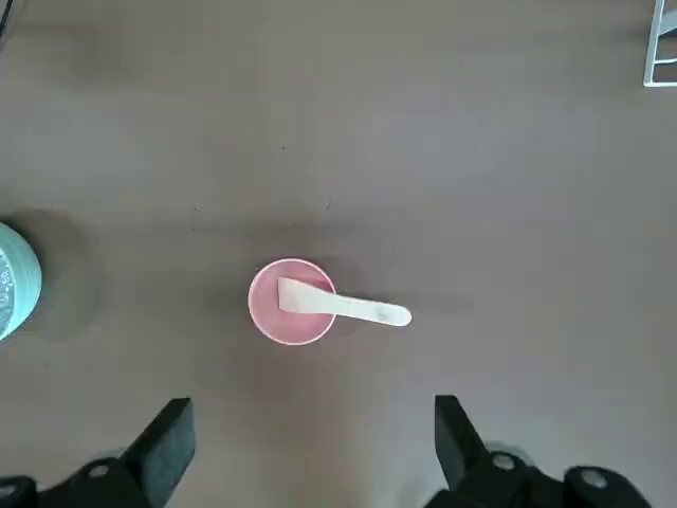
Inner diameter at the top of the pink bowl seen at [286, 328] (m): 0.106m
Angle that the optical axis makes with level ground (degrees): 79 degrees
